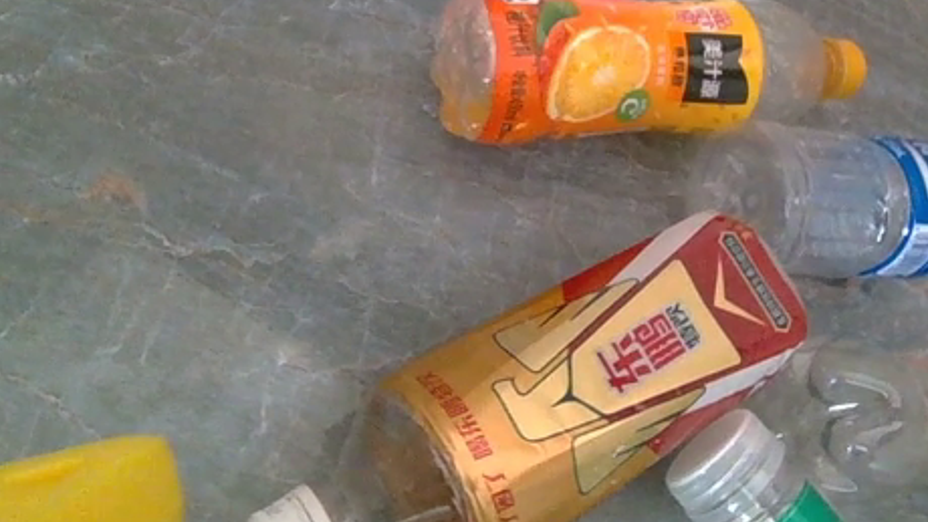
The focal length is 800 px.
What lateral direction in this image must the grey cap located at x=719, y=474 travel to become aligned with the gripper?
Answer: Left
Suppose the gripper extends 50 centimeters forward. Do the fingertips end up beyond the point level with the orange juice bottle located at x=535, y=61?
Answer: Yes
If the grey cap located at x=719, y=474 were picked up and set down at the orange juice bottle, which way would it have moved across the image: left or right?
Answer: Left
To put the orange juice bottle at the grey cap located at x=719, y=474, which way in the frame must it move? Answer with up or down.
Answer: Down
